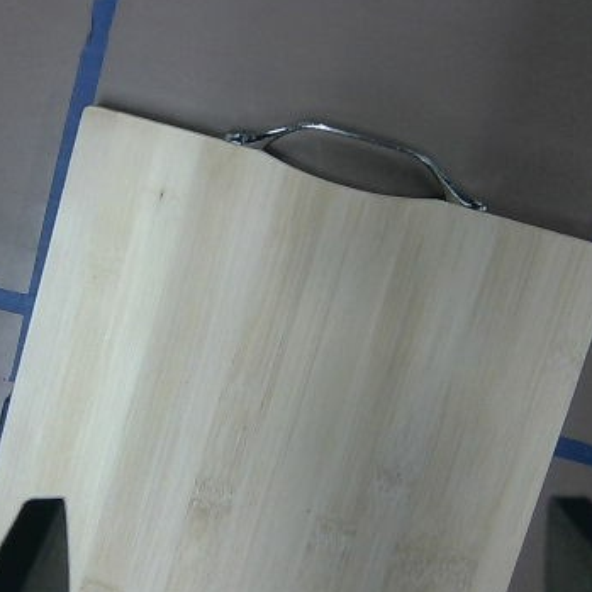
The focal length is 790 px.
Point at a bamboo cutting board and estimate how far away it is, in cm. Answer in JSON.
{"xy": [319, 387], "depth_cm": 34.8}
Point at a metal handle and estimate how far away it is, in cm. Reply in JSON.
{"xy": [384, 143], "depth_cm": 34.8}
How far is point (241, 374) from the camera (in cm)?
34.9
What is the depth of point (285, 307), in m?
0.346
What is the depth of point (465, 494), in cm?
35.0
